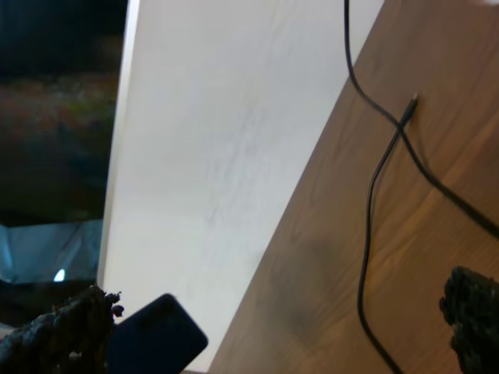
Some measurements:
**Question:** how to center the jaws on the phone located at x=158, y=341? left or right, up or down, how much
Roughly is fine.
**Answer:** 11 centimeters left, 23 centimeters down

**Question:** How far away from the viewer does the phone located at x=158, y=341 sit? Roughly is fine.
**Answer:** 36 centimeters

